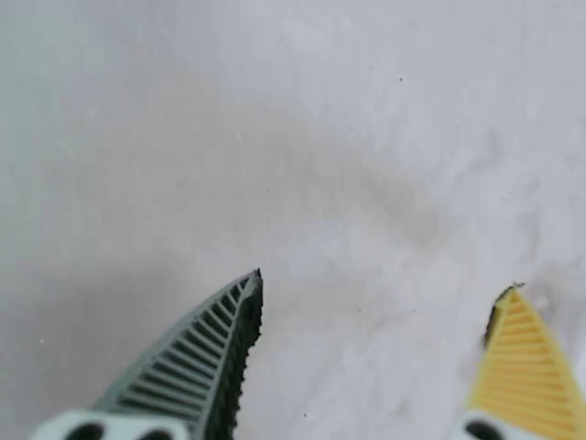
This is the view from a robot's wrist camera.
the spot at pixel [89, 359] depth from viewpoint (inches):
6.5
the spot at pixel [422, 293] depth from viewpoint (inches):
6.1
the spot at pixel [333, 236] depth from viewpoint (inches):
6.2
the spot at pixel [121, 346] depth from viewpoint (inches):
6.4
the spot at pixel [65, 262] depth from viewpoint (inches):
6.5
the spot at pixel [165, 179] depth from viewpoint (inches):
6.4
